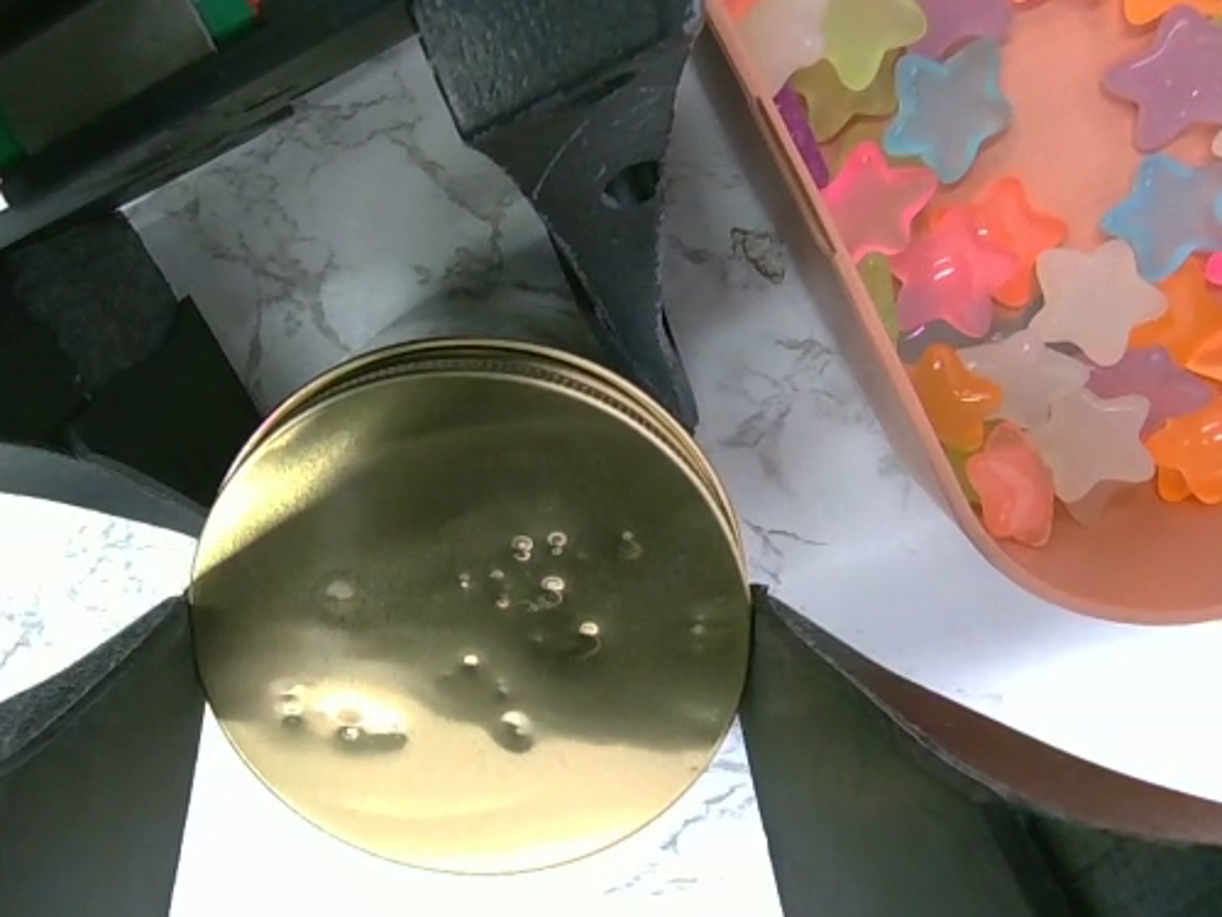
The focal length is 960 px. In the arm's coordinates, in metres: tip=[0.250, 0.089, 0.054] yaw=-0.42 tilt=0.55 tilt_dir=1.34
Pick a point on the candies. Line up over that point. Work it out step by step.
Candies: pixel (1032, 143)
Spot straight below the gripper: (477, 622)
Offset right in the image ≈ 0.089 m
Offset up in the image ≈ 0.071 m
Image right, in the arm's axes = (cos(yaw), sin(yaw)) = (cos(-0.42), sin(-0.42)) = (0.913, -0.408)
Image up, in the arm's axes = (-sin(yaw), cos(yaw)) = (0.408, 0.913)
Move = offset right × image right + offset up × image up = 0.089 × (0.913, -0.408) + 0.071 × (0.408, 0.913) = (0.110, 0.029) m
Goal = tip + move = (0.250, 0.089) + (0.110, 0.029) = (0.360, 0.118) m
Length of the move = √(0.110² + 0.029²) = 0.114 m
Already lined up (within 0.02 m)? 0.114 ≥ 0.02, so no
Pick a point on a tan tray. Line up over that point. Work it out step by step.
Tan tray: pixel (1110, 580)
Spot straight below the gripper: (477, 622)
Offset right in the image ≈ 0.103 m
Offset up in the image ≈ 0.003 m
Image right, in the arm's axes = (cos(yaw), sin(yaw)) = (cos(-0.42), sin(-0.42)) = (0.913, -0.408)
Image up, in the arm's axes = (-sin(yaw), cos(yaw)) = (0.408, 0.913)
Move = offset right × image right + offset up × image up = 0.103 × (0.913, -0.408) + 0.003 × (0.408, 0.913) = (0.095, -0.039) m
Goal = tip + move = (0.250, 0.089) + (0.095, -0.039) = (0.345, 0.050) m
Length of the move = √(0.095² + (-0.039)²) = 0.103 m
Already lined up (within 0.02 m)? 0.103 ≥ 0.02, so no
